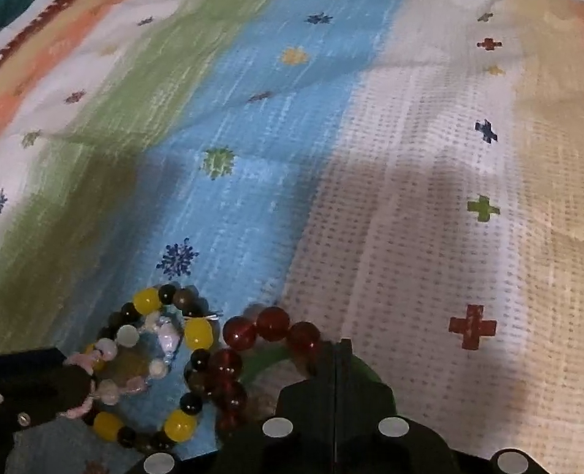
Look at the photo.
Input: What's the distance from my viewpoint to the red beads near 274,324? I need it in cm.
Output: Roughly 14.0 cm from the viewpoint.
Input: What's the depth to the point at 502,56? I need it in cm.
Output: Roughly 22.9 cm.
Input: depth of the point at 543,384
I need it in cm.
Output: The camera is 12.3 cm from the point at 543,384.
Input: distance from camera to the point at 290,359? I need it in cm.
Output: 14.8 cm.
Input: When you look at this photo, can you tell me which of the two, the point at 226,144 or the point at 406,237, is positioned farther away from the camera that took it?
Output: The point at 226,144 is farther.
